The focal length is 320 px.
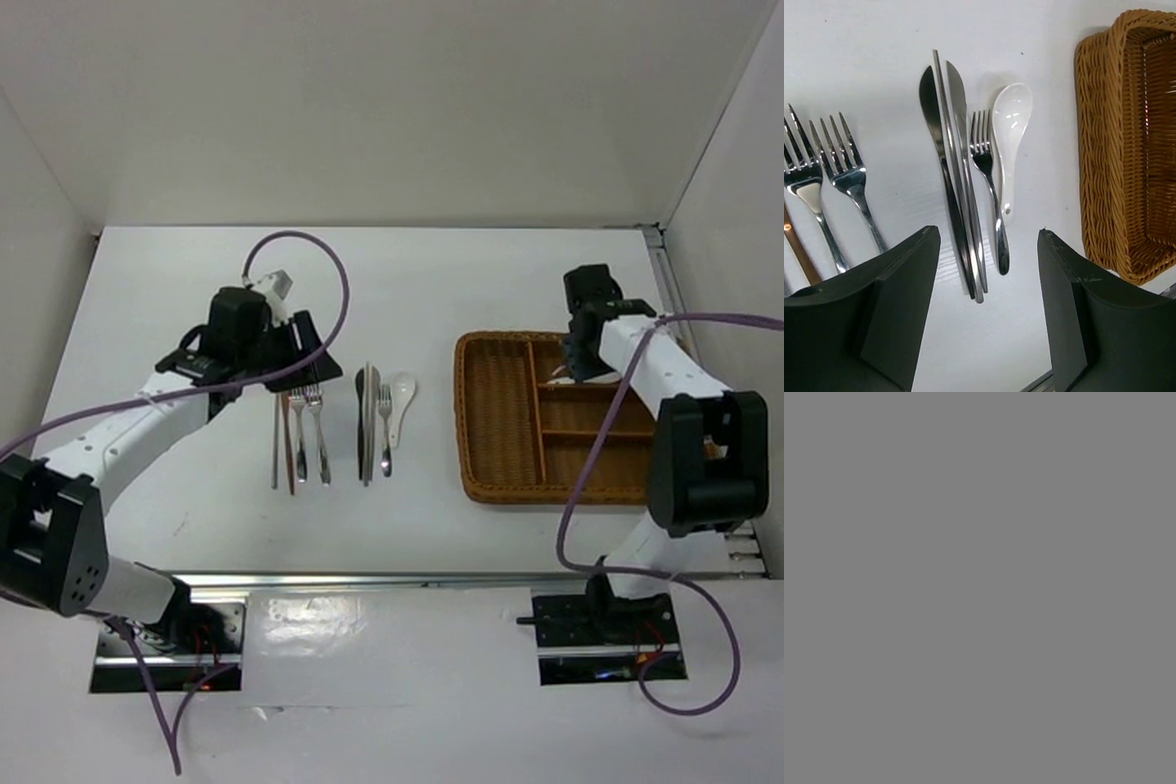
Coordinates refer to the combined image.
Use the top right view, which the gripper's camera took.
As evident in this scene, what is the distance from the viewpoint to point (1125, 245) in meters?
0.332

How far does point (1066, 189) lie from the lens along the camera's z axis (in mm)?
364

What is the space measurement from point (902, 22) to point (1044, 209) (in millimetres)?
222

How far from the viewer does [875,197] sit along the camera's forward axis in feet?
0.843

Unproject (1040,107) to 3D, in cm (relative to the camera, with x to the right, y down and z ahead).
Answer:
(6.3, -9.1, 33.0)

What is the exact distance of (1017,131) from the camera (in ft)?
1.012

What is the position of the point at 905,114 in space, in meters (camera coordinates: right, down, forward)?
(-0.060, -0.065, 0.261)

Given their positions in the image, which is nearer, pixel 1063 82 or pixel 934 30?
pixel 934 30

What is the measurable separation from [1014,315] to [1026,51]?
0.274 meters

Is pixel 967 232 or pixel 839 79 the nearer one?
pixel 839 79

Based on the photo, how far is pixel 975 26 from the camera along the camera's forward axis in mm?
283

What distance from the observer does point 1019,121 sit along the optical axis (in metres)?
0.304

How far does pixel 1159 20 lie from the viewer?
1.034ft

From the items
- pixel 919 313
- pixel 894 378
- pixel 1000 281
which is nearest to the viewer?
pixel 894 378

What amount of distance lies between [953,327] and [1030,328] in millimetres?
101

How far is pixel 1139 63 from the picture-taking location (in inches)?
15.35

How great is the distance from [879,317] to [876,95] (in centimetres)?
20.5
